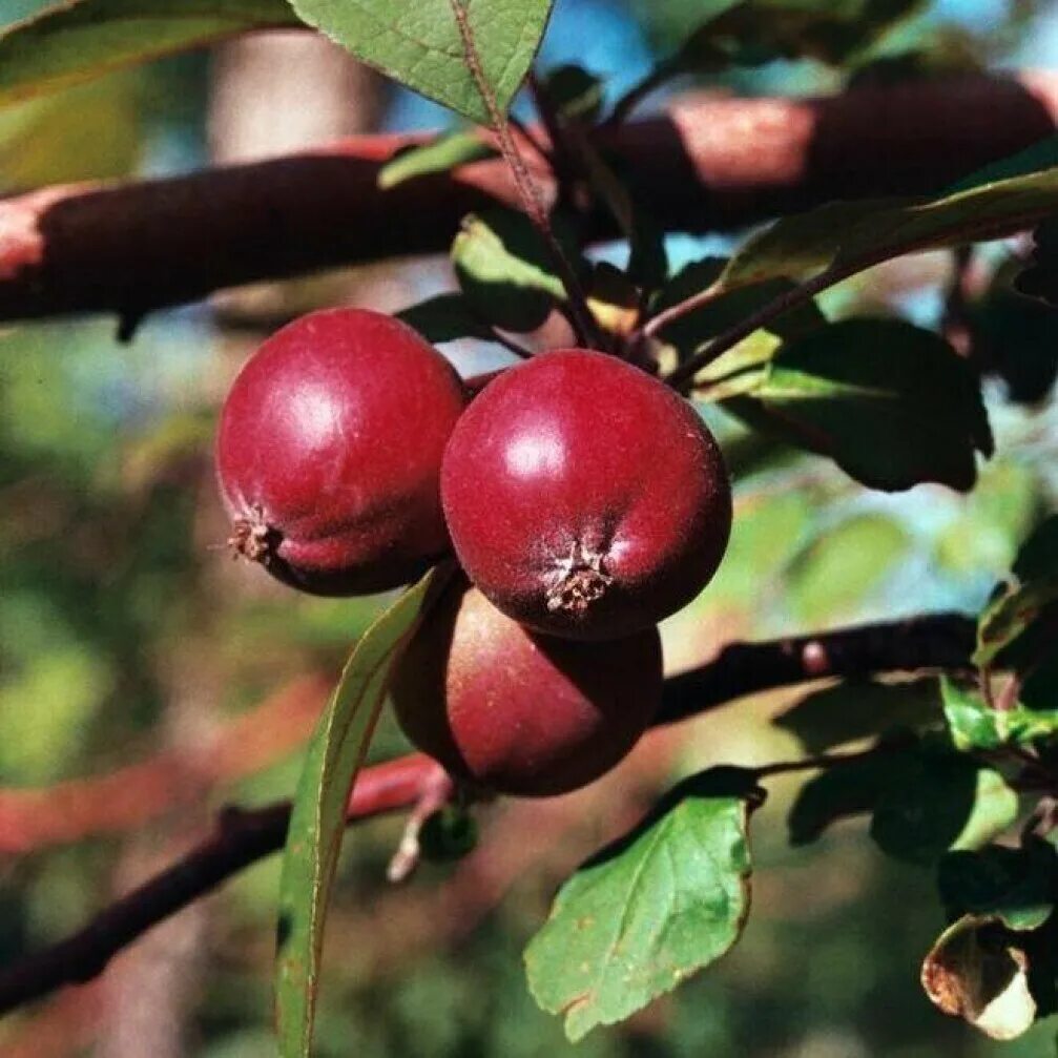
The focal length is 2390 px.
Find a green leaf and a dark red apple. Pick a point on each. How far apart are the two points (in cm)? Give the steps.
Green leaf: pixel (648, 906), depth ≈ 31.2 cm
Dark red apple: pixel (585, 495), depth ≈ 28.0 cm
Difference in the image plane ≈ 5.4 cm
Depth difference = 31.2 - 28.0 = 3.2 cm
Straight-line distance = √(difference in the image plane² + depth difference²) = √(5.4² + 3.2²) = 6.3 cm
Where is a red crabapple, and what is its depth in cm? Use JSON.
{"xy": [339, 453], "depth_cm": 29.4}
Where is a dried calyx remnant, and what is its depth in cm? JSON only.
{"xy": [578, 581], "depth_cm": 27.9}
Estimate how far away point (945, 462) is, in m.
0.342
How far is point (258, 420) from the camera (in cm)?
29.9
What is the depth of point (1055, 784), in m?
0.327
